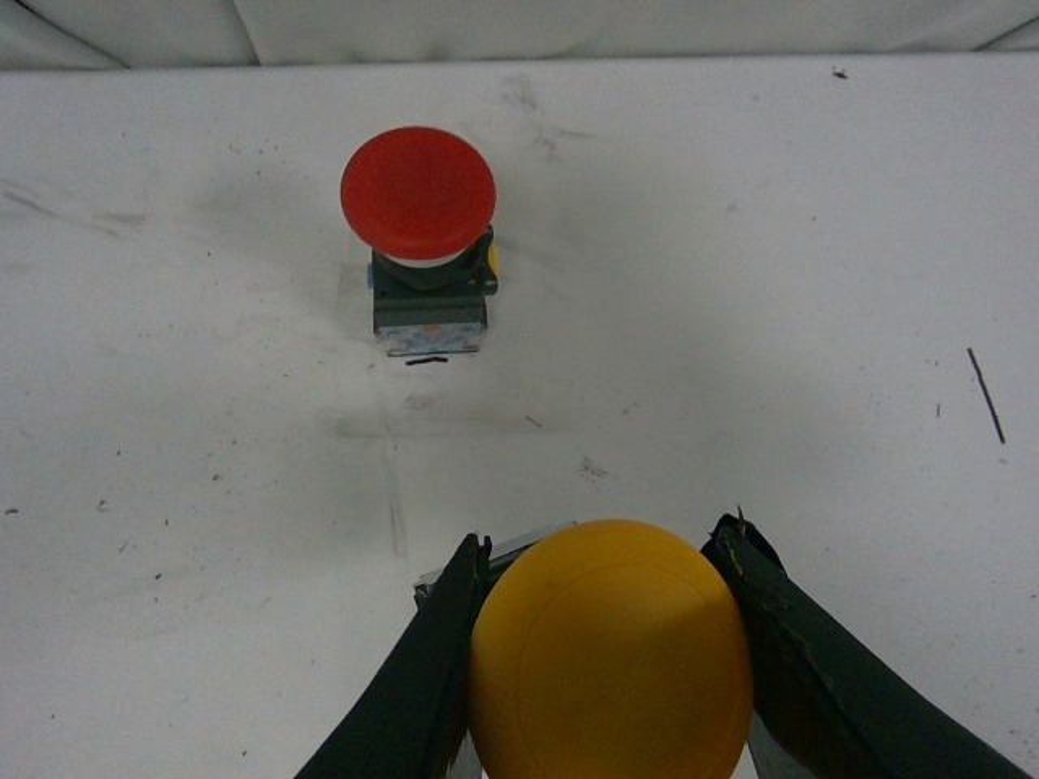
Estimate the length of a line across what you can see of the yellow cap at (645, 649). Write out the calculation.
True size ~ 3.4 cm
Opposite edges: (471, 649), (747, 649)
Apparent size = 747 - 471 = 276 px
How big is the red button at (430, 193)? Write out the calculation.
True size ~ 3.8 cm
Opposite edges: (341, 193), (494, 193)
Apparent size = 494 - 341 = 153 px
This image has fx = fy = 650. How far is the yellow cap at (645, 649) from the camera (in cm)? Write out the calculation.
Distance = focal length * true size / apparent size = 650 * 3.4 / 276 = 8.0 cm
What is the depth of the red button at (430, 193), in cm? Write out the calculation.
Distance = focal length * true size / apparent size = 650 * 3.8 / 153 = 16.1 cm
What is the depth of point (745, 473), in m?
0.223
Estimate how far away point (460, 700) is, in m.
0.073
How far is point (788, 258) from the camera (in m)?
0.254
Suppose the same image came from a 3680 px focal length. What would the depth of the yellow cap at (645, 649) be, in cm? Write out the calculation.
Distance = focal length * true size / apparent size = 3680 * 3.4 / 276 = 45.3 cm
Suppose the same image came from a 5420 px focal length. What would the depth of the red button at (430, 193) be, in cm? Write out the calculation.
Distance = focal length * true size / apparent size = 5420 * 3.8 / 153 = 134.6 cm
